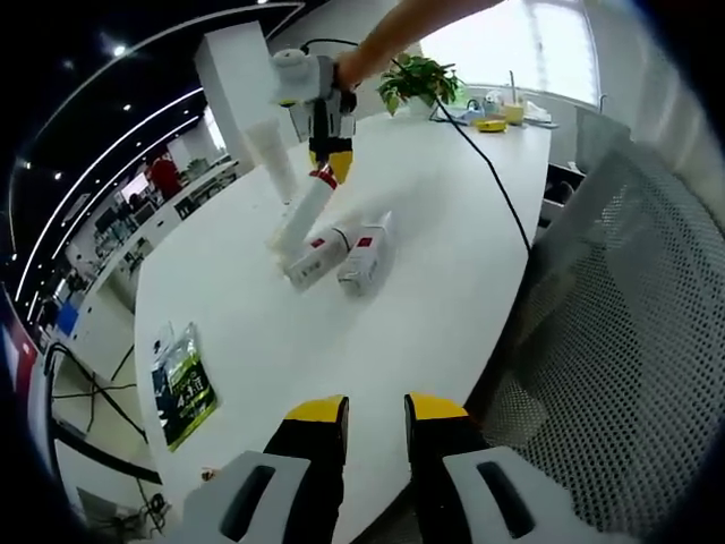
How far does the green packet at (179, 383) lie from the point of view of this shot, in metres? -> About 0.211 m
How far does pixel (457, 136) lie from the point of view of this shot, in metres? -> About 0.600 m
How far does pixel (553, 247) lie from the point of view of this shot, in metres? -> About 0.200 m
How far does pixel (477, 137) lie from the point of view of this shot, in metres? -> About 0.569 m
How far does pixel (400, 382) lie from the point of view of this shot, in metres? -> About 0.175 m
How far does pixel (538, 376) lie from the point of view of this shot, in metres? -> About 0.135 m
